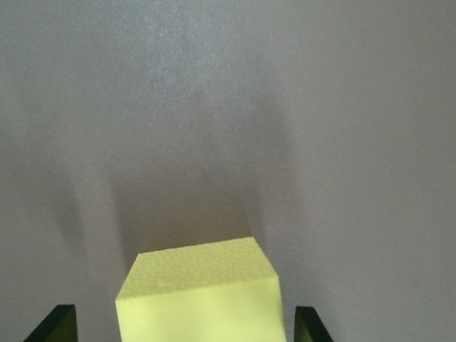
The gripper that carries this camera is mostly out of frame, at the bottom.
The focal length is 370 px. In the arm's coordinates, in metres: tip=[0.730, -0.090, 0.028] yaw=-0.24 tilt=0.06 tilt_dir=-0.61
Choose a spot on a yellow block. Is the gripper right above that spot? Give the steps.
Yellow block: at (200, 307)
Spot straight below the gripper: (185, 330)
Error right in the image ≈ 0.007 m
Error up in the image ≈ 0.022 m
Image right, in the arm's axes = (cos(yaw), sin(yaw)) = (cos(-0.24), sin(-0.24)) = (0.971, -0.238)
Image up, in the arm's axes = (-sin(yaw), cos(yaw)) = (0.238, 0.971)
Move = error right × image right + error up × image up = 0.007 × (0.971, -0.238) + 0.022 × (0.238, 0.971) = (0.012, 0.020) m
Target = tip + move = (0.730, -0.090) + (0.012, 0.020) = (0.742, -0.070) m
Length of the move = √(0.012² + 0.020²) = 0.023 m
Lined up (within 0.02 m)? 0.023 ≥ 0.02, so no
